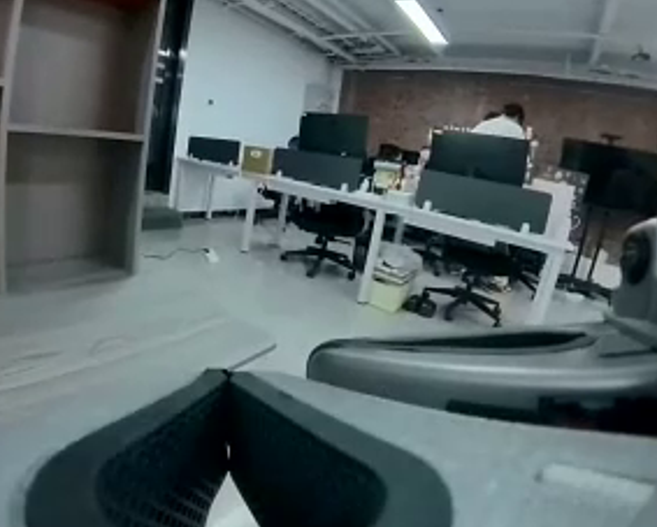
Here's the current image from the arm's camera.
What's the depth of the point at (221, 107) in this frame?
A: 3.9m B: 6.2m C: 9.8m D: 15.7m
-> A
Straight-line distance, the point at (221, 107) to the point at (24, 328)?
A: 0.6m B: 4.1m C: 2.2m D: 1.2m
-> B
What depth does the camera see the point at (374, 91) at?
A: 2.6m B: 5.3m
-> B
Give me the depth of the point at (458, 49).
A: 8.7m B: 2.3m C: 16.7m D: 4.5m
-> D
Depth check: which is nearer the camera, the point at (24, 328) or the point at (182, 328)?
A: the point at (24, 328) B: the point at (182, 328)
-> A
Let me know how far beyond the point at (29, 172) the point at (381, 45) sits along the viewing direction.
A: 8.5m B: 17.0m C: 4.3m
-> C
